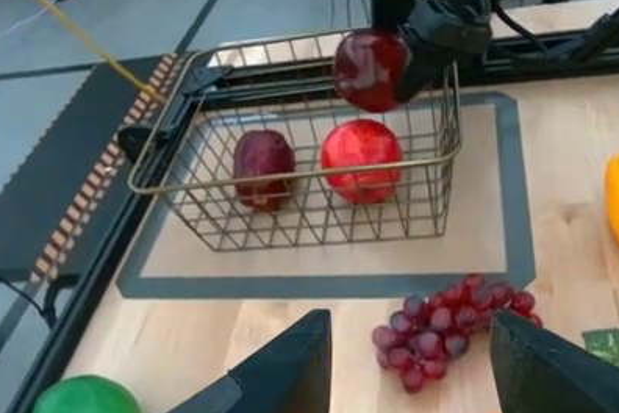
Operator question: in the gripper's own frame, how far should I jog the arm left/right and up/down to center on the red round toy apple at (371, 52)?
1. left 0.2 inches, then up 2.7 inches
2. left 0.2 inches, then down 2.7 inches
1

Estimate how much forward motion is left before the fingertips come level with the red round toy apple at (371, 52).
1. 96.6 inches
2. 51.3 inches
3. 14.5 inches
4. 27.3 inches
3

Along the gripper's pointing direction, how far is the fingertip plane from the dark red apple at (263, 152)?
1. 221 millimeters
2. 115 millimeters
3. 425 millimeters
3

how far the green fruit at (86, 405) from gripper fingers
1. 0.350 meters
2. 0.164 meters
1

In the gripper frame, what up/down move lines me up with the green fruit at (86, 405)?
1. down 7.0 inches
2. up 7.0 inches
1

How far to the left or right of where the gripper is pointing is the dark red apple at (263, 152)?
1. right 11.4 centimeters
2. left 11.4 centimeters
2

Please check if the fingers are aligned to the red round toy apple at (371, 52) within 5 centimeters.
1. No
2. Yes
1

